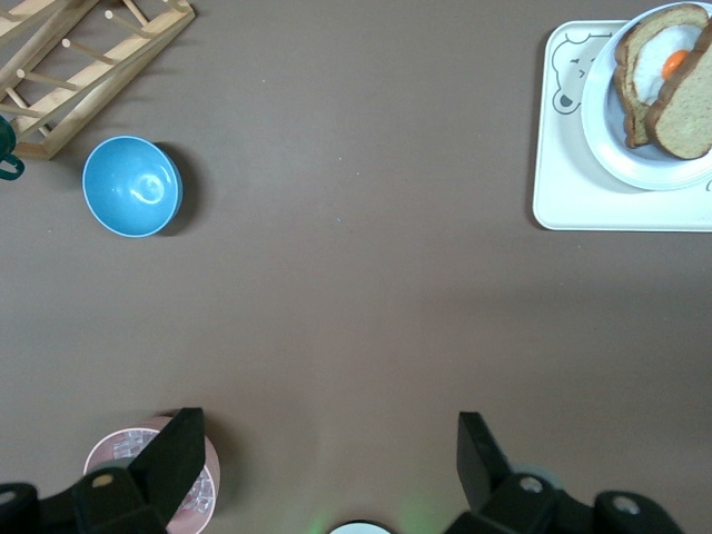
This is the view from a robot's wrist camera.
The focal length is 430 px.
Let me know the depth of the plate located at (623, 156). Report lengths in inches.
23.0 inches

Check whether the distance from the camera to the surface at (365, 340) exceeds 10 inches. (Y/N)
Y

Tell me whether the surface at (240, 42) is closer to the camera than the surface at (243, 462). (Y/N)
Y

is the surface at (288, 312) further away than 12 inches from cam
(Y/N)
Y

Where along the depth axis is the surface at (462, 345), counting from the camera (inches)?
25.5 inches

